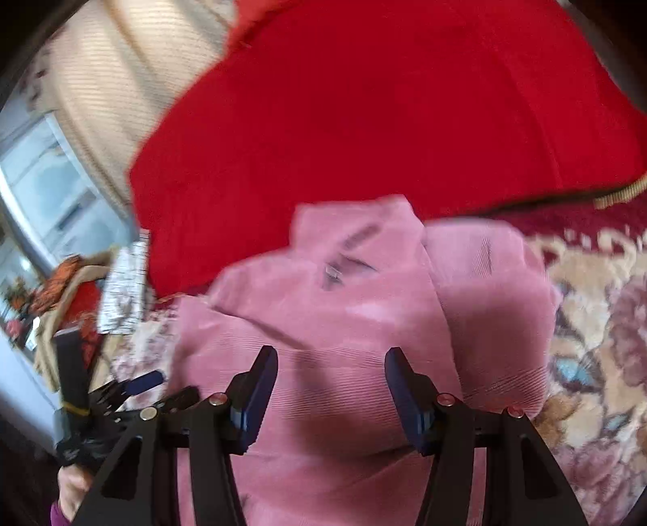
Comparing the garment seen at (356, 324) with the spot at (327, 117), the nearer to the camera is the garment seen at (356, 324).
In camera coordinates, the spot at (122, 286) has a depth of 63.9 centimetres.
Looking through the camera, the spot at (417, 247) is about 21.6 centimetres away.
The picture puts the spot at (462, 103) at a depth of 22.1 centimetres.
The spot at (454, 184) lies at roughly 26.8 centimetres from the camera.
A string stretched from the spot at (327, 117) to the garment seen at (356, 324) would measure 31.4 centimetres.
